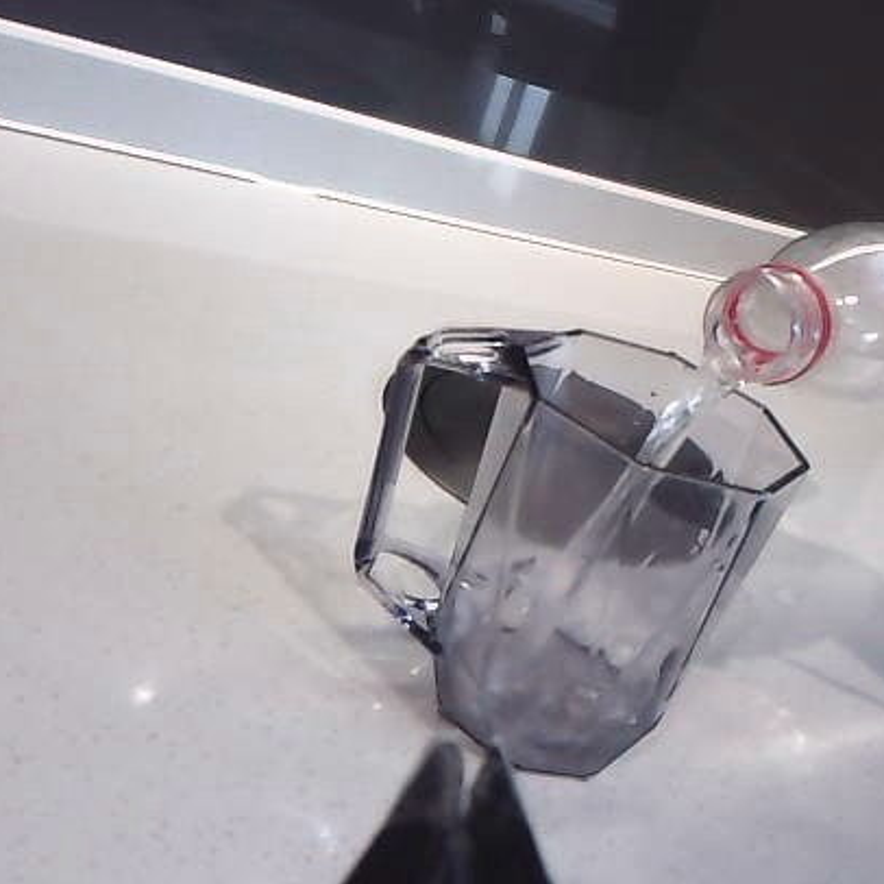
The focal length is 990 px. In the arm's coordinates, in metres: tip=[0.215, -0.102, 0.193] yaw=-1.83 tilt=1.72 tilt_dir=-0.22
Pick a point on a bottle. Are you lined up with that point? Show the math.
Bottle: pixel (867, 310)
Going straight down, the gripper lands: below the image
Offset right in the image: about 0.092 m
Offset up in the image: about 0.192 m
Image right, in the arm's axes = (cos(yaw), sin(yaw)) = (cos(-1.83), sin(-1.83)) = (-0.256, -0.967)
Image up, in the arm's axes = (-sin(yaw), cos(yaw)) = (0.967, -0.256)
Move = offset right * image right + offset up * image up = 0.092 * (-0.256, -0.967) + 0.192 * (0.967, -0.256) = (0.162, -0.138) m
Target = tip + move = (0.215, -0.102) + (0.162, -0.138) = (0.377, -0.240) m
Distance to move = sqrt(0.162^2 + (-0.138)^2) = 0.213 m
Lined up (within 0.02 m)? 0.213 >= 0.02, so no
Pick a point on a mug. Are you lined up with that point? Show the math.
Mug: pixel (558, 567)
Going straight down, the gripper lands: below the image
Offset right in the image: about 0.024 m
Offset up in the image: about 0.138 m
Image right, in the arm's axes = (cos(yaw), sin(yaw)) = (cos(-1.83), sin(-1.83)) = (-0.256, -0.967)
Image up, in the arm's axes = (-sin(yaw), cos(yaw)) = (0.967, -0.256)
Move = offset right * image right + offset up * image up = 0.024 * (-0.256, -0.967) + 0.138 * (0.967, -0.256) = (0.127, -0.059) m
Target = tip + move = (0.215, -0.102) + (0.127, -0.059) = (0.342, -0.161) m
Distance to move = sqrt(0.127^2 + (-0.059)^2) = 0.140 m
Lined up (within 0.02 m)? 0.140 >= 0.02, so no
